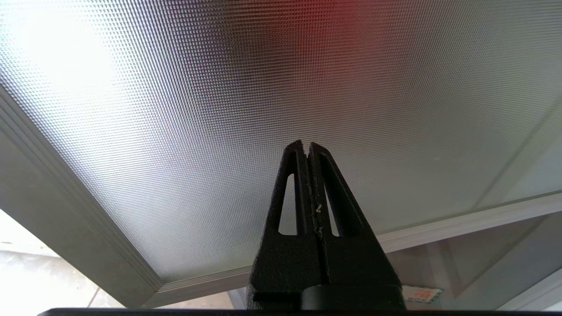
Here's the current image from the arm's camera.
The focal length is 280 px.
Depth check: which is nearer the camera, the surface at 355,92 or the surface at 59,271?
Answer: the surface at 355,92
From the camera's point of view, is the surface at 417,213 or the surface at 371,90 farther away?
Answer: the surface at 417,213
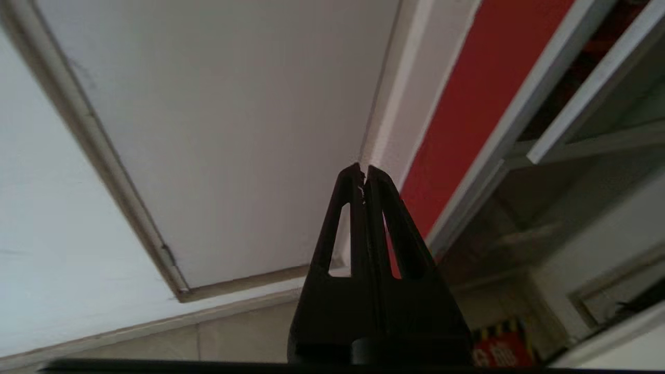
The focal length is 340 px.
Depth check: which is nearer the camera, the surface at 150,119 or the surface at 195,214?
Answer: the surface at 150,119
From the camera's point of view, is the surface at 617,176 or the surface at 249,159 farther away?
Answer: the surface at 617,176
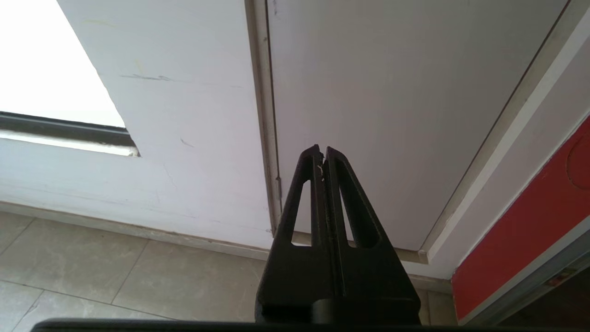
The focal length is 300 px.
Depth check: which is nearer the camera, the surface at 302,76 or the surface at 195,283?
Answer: the surface at 302,76
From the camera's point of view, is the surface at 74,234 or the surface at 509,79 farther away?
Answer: the surface at 74,234
